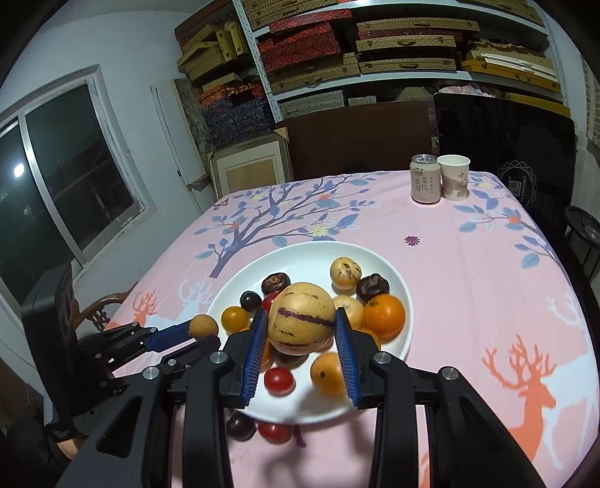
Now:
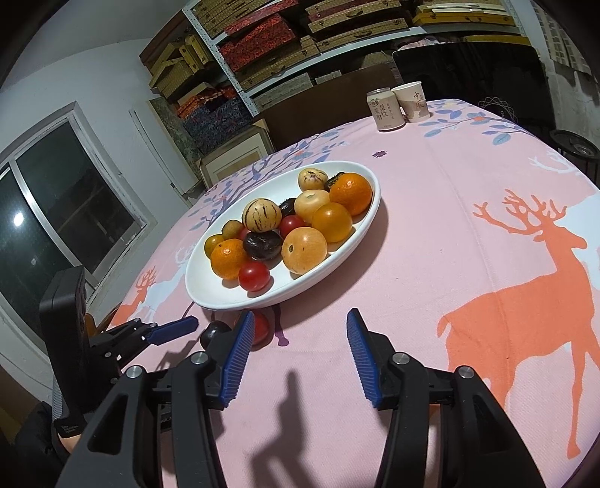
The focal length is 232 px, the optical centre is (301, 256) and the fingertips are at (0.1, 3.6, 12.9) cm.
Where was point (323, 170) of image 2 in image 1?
[359, 264]
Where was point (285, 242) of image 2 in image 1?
[317, 362]
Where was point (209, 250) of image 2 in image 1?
[227, 323]
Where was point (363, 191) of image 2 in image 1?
[398, 323]
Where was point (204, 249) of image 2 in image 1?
[220, 320]
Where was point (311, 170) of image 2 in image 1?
[346, 262]
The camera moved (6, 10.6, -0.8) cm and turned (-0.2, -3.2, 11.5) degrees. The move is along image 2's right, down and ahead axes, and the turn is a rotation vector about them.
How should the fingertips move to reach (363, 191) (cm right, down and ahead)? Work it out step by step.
Match in image 1: (398, 323)
Lens distortion: too large to triangulate
Estimated depth ≈ 21.2 cm
Right of the camera ≈ 5.9 cm
Down from the camera ≈ -6.3 cm
From the fingertips = (right, down, depth) - fingertips = (5.9, -6.3, 21.2) - (0.1, 3.6, 12.9) = (5.8, -9.9, 8.3) cm
Between the fingers? no
